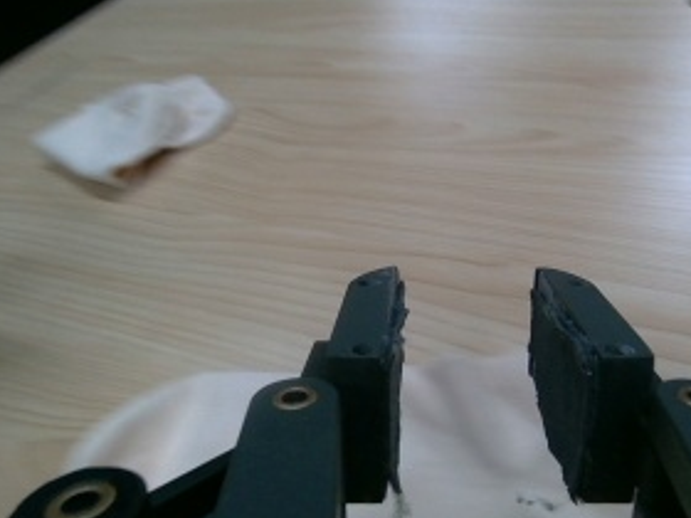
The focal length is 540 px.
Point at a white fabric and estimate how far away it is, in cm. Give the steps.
Pixel: (154, 117)
Edge pixels: (66, 167), (211, 89)
Size in pixels = sqrt((211 - 66)^2 + (167 - 89)^2) = 165 px
Physical size ≈ 10.3 cm
Distance from the camera = focal length * physical size / size in pixels = 540 * 10.3 / 165 = 33.7 cm
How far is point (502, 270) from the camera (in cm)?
21.9
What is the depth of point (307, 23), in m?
0.415
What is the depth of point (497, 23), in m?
0.367
